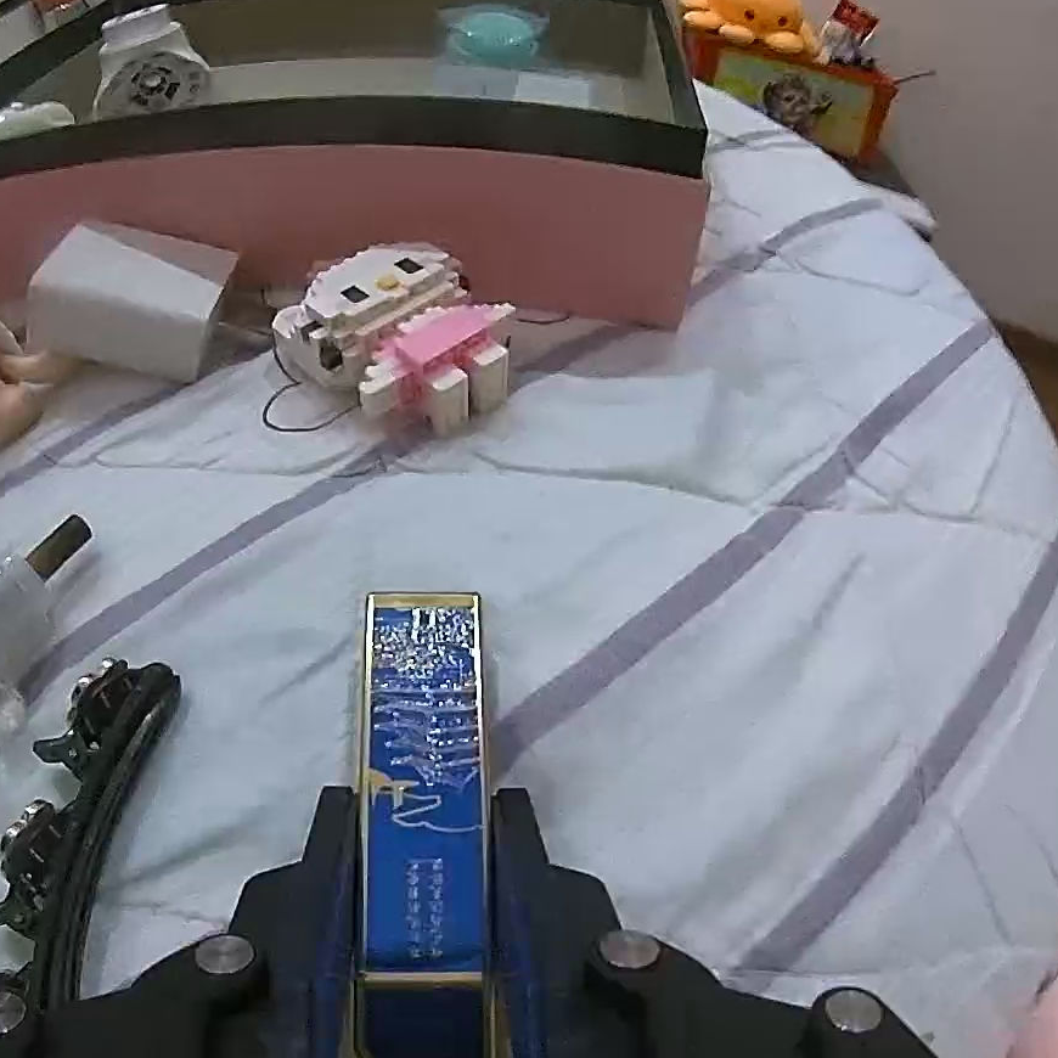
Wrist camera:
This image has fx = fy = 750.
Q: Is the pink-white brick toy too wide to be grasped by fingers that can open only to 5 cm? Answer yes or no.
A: no
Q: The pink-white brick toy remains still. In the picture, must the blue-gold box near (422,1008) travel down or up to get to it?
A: up
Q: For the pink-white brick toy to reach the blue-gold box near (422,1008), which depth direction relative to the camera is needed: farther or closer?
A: closer
